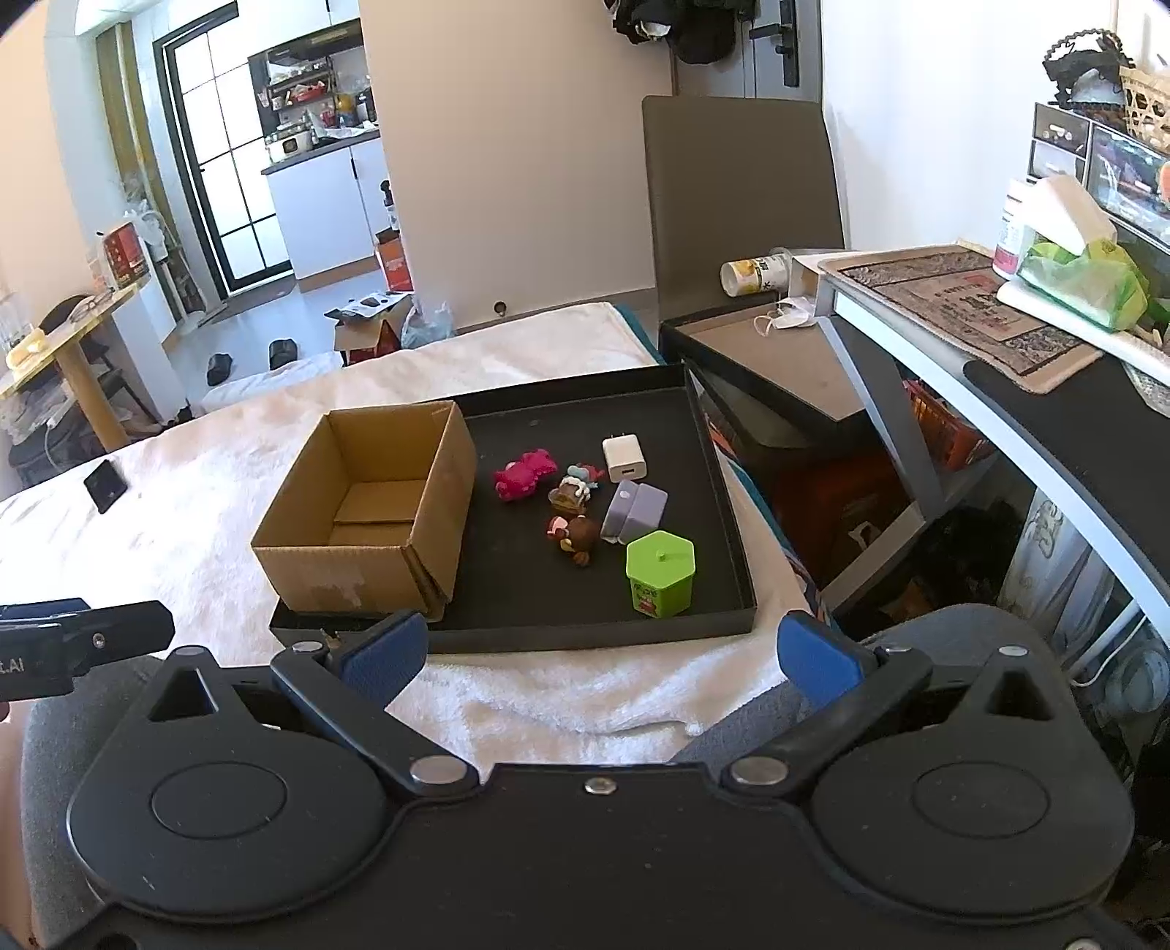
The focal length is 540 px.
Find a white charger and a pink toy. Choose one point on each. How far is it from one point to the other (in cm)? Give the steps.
White charger: pixel (622, 457), depth ~ 54.4 cm
Pink toy: pixel (523, 473), depth ~ 52.8 cm
Difference across the image ~ 9.9 cm
Depth difference = 54.4 - 52.8 = 1.6 cm
Straight-line distance = sqrt(difference across the image**2 + depth difference**2) = sqrt(9.9**2 + 1.6**2) = 10.0 cm
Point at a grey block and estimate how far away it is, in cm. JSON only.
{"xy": [637, 512], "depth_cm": 45.9}
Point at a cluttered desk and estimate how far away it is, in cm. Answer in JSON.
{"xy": [973, 308], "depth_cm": 31.3}
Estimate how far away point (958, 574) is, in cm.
62.3
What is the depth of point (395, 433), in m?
0.521
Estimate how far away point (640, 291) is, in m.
1.861
